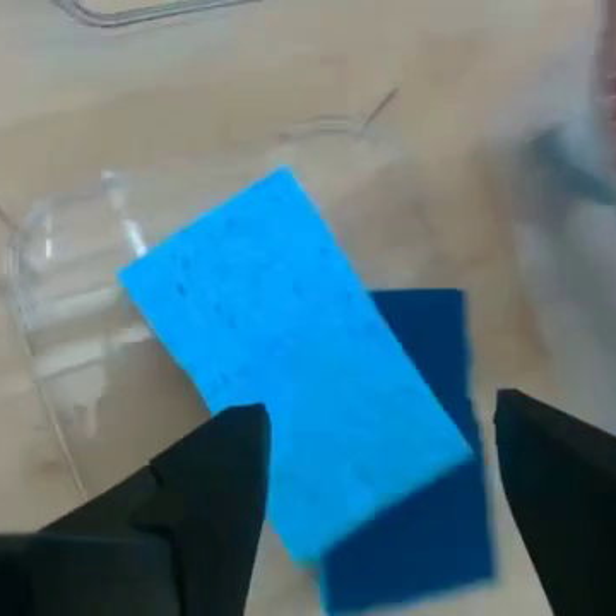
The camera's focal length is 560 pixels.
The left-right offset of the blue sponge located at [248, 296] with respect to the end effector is 32mm left.
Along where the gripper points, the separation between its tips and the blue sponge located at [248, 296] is 58mm.
